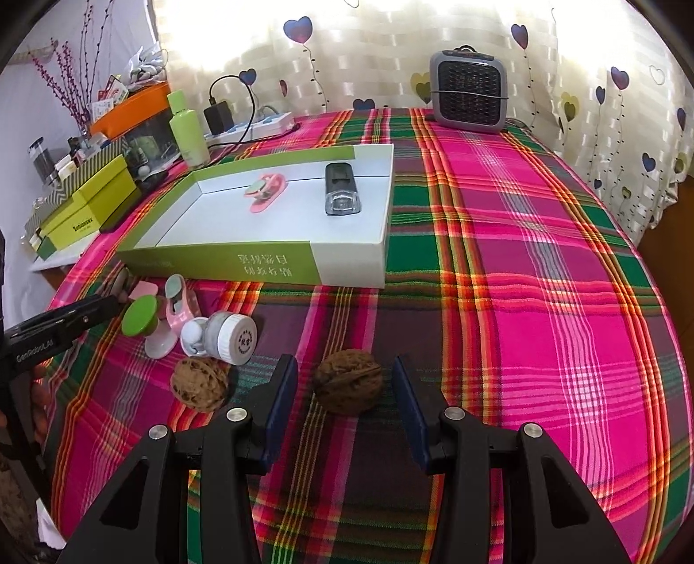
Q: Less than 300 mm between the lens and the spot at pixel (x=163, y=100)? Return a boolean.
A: false
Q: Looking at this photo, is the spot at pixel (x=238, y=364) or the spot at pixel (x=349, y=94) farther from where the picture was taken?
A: Farther: the spot at pixel (x=349, y=94)
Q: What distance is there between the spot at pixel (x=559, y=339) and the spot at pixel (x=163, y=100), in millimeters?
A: It's about 795 mm.
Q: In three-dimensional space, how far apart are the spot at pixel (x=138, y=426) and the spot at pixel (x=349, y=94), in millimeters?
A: I'd say 622 mm.
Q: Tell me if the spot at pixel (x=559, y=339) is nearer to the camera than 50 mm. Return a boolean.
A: false
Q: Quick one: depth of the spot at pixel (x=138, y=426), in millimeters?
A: I'd estimate 113 mm.
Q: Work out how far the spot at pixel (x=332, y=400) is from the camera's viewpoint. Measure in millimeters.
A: Close to 104 mm.
